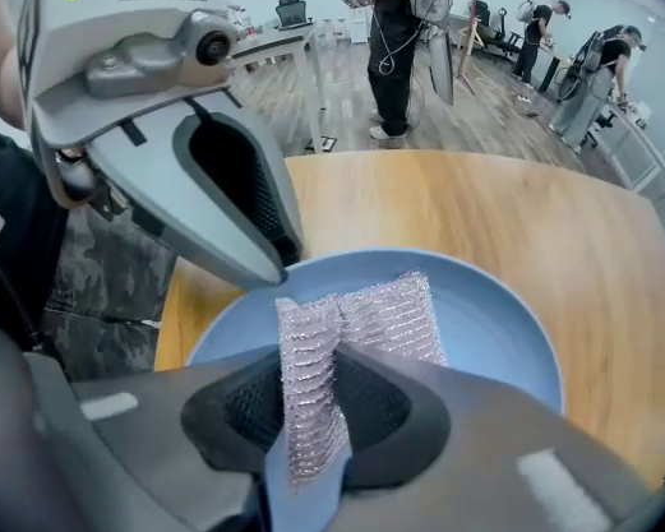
### How far is it from the surface at [193, 98] over to the scrubber at [382, 314]?
A: 15.8 centimeters
B: 75.0 centimeters
C: 34.5 centimeters
A

### Distance between the surface at [248, 125] and the surface at [355, 336] please
A: 7.1 centimeters
B: 14.0 centimeters
B

### Of the two, the surface at [355, 336] and the surface at [193, 98], which is closest to the camera?
A: the surface at [193, 98]
B: the surface at [355, 336]
A

### Which is farther from the spot the photo was taken from, the surface at [397, 115] or the scrubber at [382, 314]?
A: the scrubber at [382, 314]
B: the surface at [397, 115]
B

### Tell me how much more distant the surface at [372, 102] is than the surface at [269, 281].
A: 51.7 centimeters
B: 201.7 centimeters
C: 81.3 centimeters
D: 128.1 centimeters
D

